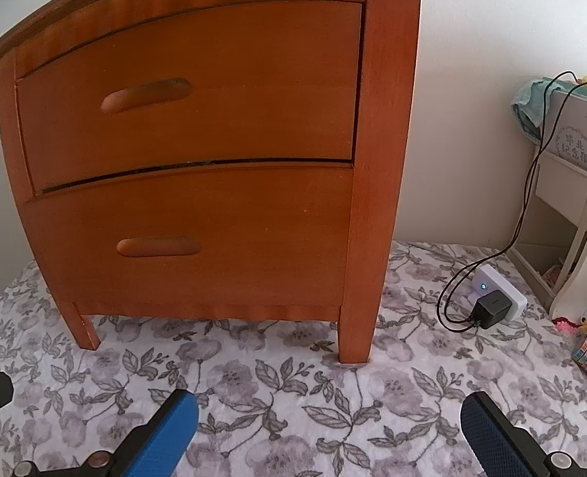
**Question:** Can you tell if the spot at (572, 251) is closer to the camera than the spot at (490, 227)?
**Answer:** Yes

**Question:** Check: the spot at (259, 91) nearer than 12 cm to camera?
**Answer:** No

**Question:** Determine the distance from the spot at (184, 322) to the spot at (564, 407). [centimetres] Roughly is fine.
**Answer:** About 60 cm

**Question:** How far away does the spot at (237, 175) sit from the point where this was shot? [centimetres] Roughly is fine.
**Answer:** About 27 cm

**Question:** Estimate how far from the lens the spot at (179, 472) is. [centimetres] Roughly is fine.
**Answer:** About 26 cm

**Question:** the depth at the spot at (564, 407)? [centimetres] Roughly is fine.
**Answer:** About 28 cm

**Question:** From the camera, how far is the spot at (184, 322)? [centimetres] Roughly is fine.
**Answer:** About 46 cm

